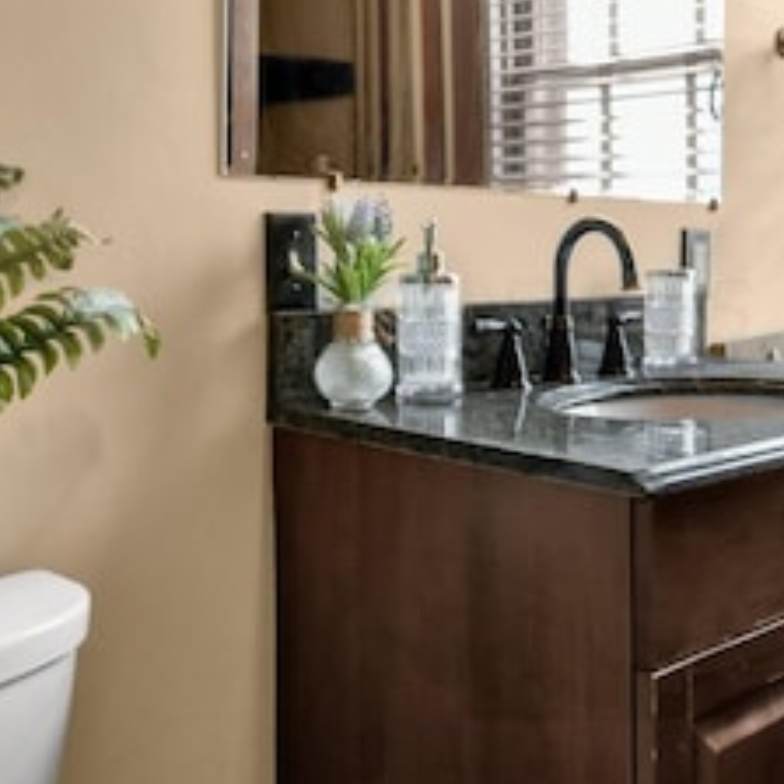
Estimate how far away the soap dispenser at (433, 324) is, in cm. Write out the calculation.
Edges: (429, 222), (428, 404)
Real span ≈ 20.9 cm
Span in pixels = √((429 - 428)² + (404 - 222)²) = 182 px
Focal length ≈ 1150 px
Depth = focal length · real span / span in pixels = 1150 · 20.9 / 182 = 132.1 cm
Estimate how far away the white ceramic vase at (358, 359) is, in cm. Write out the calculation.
Edges: (351, 305), (351, 411)
Real span ≈ 11.5 cm
Span in pixels = 411 - 305 = 106 px
Depth = focal length · real span / span in pixels = 1150 · 11.5 / 106 = 124.8 cm
